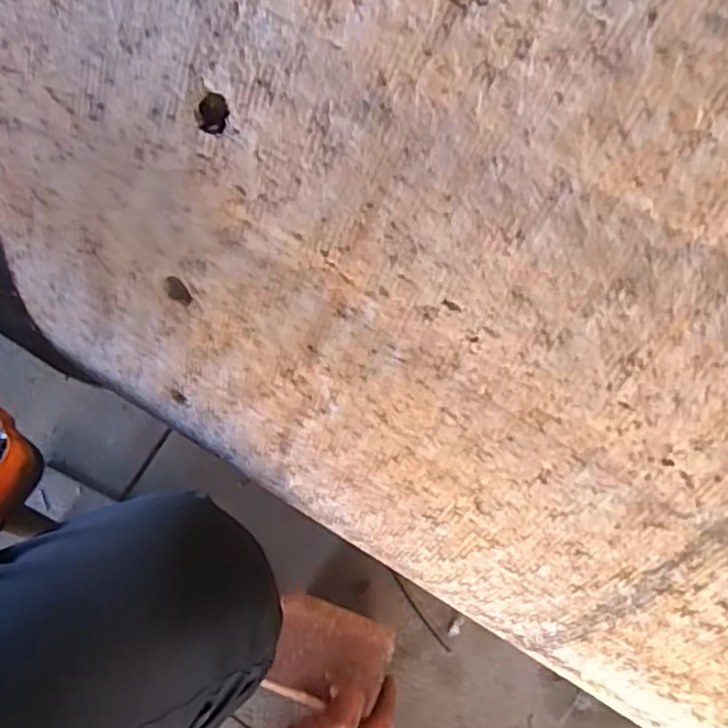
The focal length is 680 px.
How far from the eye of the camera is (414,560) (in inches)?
15.18

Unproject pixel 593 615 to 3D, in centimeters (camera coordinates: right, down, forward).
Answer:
(11.1, 12.4, 32.4)

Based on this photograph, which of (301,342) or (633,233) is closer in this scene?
(633,233)

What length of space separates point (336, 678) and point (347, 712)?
0.050 meters

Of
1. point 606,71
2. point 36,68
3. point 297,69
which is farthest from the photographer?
point 36,68

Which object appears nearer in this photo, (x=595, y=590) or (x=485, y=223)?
(x=485, y=223)

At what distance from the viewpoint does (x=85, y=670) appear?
326mm

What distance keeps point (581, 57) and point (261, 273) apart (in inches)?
5.40

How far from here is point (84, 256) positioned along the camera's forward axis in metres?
0.341

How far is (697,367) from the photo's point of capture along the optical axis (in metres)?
0.250

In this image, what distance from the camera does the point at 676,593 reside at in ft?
0.955

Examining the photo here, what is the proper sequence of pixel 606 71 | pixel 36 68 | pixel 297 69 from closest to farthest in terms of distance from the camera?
pixel 606 71 < pixel 297 69 < pixel 36 68

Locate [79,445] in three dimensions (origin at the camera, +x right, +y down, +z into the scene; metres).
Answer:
(-0.363, 0.105, 0.829)

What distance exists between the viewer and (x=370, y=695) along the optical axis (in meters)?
0.537

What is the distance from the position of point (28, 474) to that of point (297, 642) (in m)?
0.268

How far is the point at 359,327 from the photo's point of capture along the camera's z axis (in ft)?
0.960

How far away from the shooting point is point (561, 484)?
287mm

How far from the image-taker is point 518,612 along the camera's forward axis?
361 mm

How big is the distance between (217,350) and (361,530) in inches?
5.59

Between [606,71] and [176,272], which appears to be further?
[176,272]

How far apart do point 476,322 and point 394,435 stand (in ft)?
0.230

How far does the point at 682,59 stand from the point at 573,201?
0.046 metres

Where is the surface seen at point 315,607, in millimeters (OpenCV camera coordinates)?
(-44, 215, 565)
